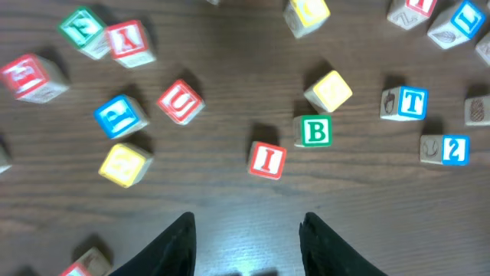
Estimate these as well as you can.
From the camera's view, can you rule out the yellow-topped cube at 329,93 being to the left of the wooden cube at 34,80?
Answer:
Yes
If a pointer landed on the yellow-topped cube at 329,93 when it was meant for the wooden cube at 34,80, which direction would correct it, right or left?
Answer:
Left
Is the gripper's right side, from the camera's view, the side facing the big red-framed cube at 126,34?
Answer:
No
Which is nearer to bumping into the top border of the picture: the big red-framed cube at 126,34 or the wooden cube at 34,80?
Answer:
The big red-framed cube
